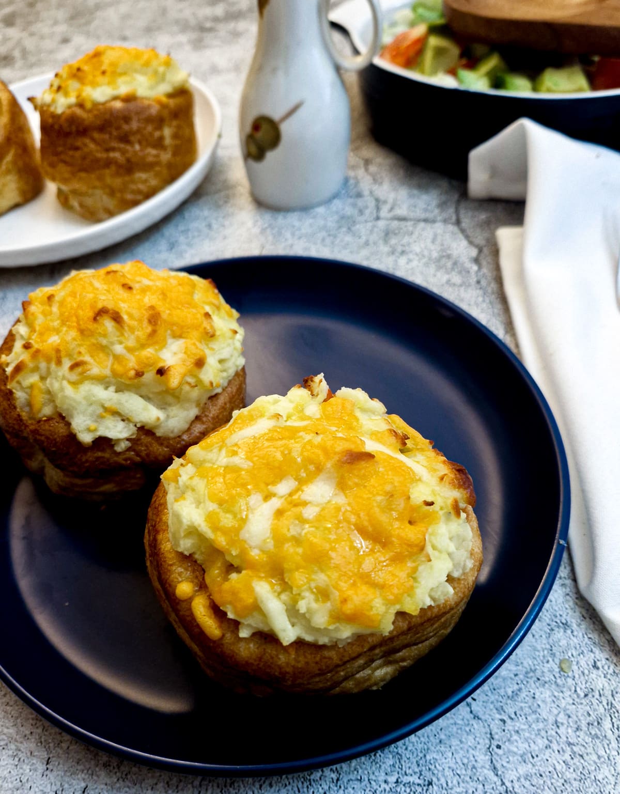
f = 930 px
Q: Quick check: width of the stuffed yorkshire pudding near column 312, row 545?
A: About 7.9 cm
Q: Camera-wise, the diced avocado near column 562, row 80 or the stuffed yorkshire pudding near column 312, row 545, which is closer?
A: The stuffed yorkshire pudding
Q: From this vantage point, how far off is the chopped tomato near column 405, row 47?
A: About 39.6 cm
